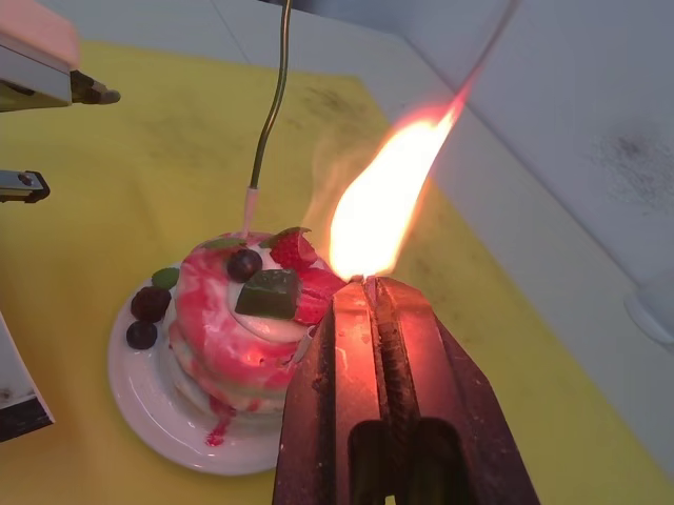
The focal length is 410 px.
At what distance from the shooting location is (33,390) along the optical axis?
0.439ft

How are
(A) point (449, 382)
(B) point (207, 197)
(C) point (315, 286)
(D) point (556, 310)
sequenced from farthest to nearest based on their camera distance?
(D) point (556, 310), (B) point (207, 197), (C) point (315, 286), (A) point (449, 382)

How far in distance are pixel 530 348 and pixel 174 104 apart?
15.05 inches

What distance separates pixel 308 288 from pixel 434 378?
0.111m

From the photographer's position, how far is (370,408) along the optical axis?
0.200ft

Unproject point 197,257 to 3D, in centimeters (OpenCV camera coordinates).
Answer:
(-6.3, 0.0, 18.3)

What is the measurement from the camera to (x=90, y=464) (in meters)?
0.173

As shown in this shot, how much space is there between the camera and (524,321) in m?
0.385

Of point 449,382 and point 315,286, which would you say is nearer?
point 449,382

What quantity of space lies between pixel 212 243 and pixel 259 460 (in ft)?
0.340

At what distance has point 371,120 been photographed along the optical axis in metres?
0.503

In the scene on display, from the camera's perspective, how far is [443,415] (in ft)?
0.198

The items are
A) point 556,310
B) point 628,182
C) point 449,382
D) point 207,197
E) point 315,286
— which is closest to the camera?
point 449,382

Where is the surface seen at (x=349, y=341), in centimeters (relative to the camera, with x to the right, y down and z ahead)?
(0.2, 1.5, 7.1)

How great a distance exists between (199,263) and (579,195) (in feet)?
2.030

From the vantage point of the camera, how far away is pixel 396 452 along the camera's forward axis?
63mm

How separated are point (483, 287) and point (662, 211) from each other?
340 mm

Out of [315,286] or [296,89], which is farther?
[296,89]

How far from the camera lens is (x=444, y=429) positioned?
60mm

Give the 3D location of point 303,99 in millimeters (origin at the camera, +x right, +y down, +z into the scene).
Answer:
(-38, -180, 461)

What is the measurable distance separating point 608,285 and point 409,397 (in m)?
0.560

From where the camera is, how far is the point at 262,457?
0.627 feet

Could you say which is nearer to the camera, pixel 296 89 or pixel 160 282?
pixel 160 282
